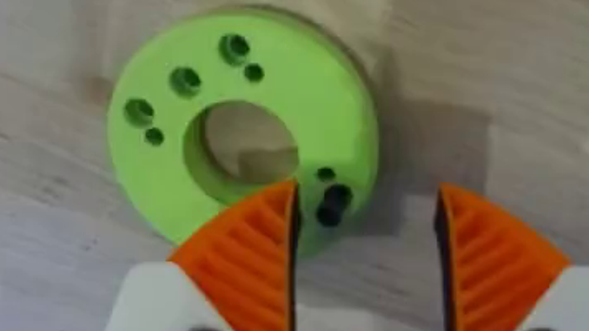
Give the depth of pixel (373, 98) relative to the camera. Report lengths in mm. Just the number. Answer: 214
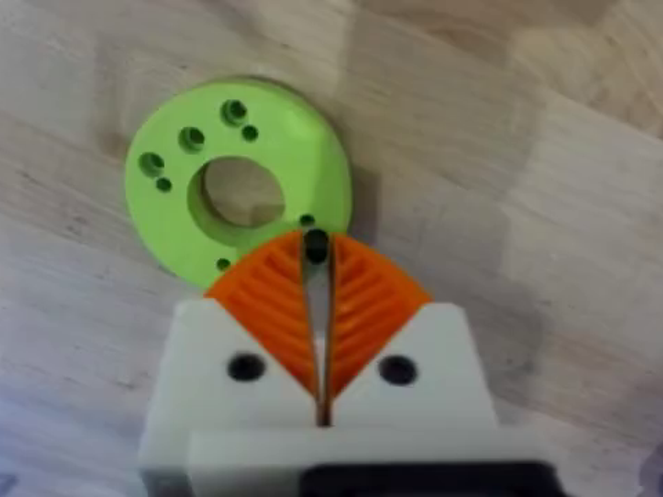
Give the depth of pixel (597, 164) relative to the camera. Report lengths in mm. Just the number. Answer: 213
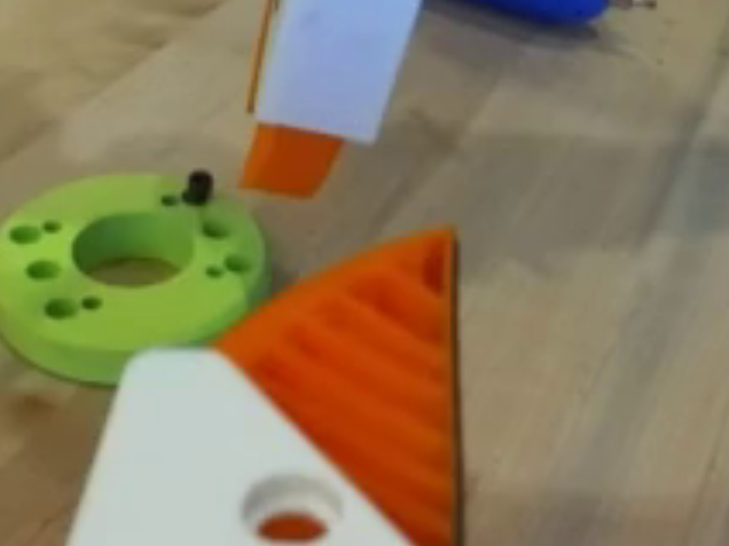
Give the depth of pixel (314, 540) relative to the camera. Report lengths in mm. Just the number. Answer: 113
